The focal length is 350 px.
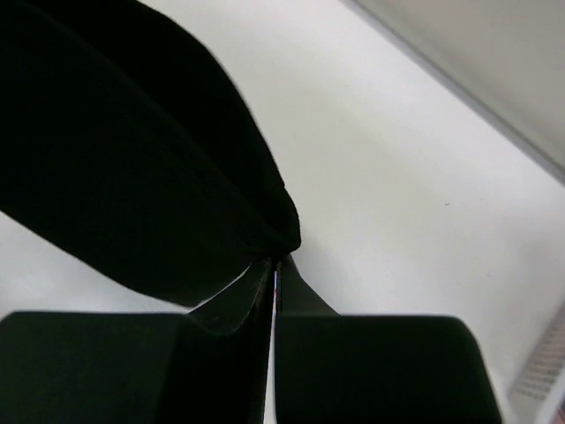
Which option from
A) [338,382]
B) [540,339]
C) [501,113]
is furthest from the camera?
[501,113]

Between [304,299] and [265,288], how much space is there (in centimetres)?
1.6

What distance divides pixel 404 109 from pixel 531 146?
0.200 meters

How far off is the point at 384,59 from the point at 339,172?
0.639ft

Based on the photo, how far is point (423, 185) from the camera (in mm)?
487

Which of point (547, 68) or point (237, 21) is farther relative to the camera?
point (237, 21)

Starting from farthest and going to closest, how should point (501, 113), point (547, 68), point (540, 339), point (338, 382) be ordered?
point (501, 113), point (540, 339), point (547, 68), point (338, 382)

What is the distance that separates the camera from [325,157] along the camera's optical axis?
1.589 ft

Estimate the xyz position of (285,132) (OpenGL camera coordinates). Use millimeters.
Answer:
(-7, 109, -487)

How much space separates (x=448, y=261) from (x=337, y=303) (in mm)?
164

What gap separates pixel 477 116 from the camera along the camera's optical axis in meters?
0.515

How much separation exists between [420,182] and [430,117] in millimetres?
103

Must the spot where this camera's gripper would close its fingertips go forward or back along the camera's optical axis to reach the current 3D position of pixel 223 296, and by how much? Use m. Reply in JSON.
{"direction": "back", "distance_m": 0.058}

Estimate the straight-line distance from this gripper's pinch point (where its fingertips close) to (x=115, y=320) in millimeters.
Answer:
116

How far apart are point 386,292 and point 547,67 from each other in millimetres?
342

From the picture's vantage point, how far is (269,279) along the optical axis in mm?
107

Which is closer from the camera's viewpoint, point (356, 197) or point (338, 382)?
point (338, 382)

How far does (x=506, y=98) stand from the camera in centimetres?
49.6

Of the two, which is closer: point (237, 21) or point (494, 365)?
point (494, 365)

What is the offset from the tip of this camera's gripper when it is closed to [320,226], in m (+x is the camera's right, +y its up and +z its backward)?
(0.047, -0.004, -0.316)

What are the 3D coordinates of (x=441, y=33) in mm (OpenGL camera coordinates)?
(215, 251, -488)

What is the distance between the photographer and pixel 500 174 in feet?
1.637

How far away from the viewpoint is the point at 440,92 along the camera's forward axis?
20.38 inches

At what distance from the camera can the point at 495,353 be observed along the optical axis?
17.70 inches

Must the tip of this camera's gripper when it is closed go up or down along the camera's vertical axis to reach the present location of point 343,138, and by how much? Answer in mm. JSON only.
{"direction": "up", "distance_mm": 120}

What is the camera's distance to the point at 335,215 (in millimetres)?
469

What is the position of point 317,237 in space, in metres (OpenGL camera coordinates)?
(0.036, -0.037, -0.462)
